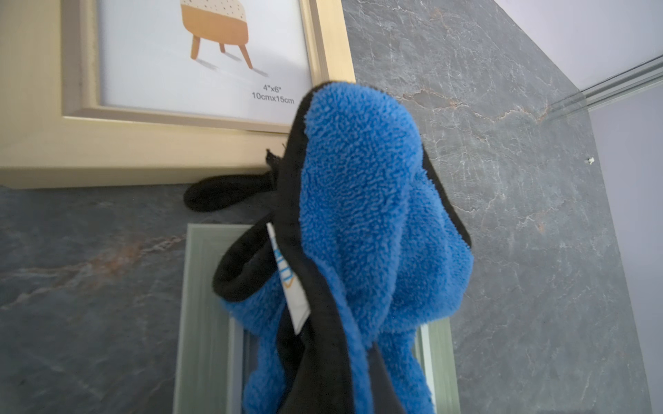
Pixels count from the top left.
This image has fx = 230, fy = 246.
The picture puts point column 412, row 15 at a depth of 8.7 inches.
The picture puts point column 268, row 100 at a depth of 4.8 inches.
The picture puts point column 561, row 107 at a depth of 15.7 inches.
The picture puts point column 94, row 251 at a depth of 3.5 inches.
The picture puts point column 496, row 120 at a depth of 10.6 inches.
